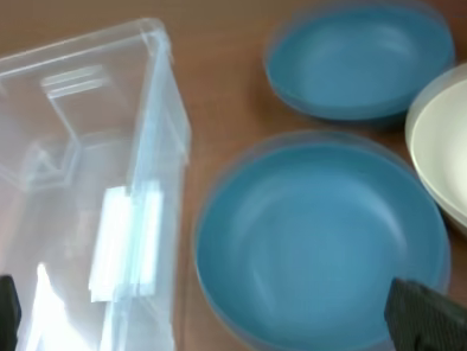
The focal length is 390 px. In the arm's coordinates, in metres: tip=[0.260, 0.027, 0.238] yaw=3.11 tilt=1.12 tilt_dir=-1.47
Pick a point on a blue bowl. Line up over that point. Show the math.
Blue bowl: at (322, 225)
Going straight down, the gripper lands: below the image
Gap right in the image ≈ 0.038 m
Gap up in the image ≈ 0.143 m
Image right, in the arm's axes = (cos(yaw), sin(yaw)) = (cos(3.11), sin(3.11)) = (-1.000, 0.032)
Image up, in the arm's axes = (-sin(yaw), cos(yaw)) = (-0.032, -1.000)
Move = gap right · image right + gap up · image up = 0.038 · (-1.000, 0.032) + 0.143 · (-0.032, -1.000) = (-0.043, -0.142) m
New position = tip + move = (0.260, 0.027) + (-0.043, -0.142) = (0.217, -0.115) m
Distance to move = √((-0.043)² + (-0.142)²) = 0.148 m
Already lined up (within 0.02 m)? 0.148 ≥ 0.02, so no
